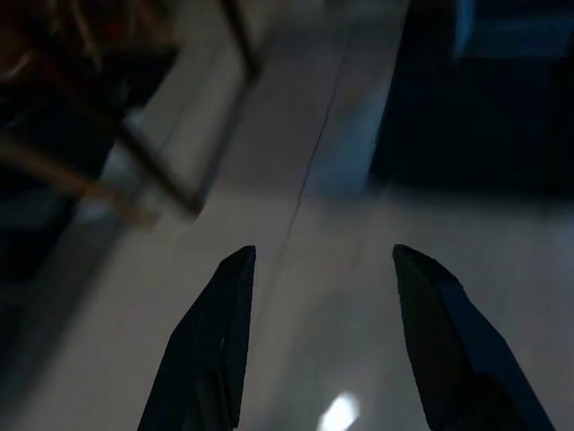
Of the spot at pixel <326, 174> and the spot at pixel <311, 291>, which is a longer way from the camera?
spot at pixel <326, 174>
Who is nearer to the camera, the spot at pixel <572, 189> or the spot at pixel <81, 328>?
spot at pixel <572, 189>
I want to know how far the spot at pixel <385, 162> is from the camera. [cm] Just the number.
93.7
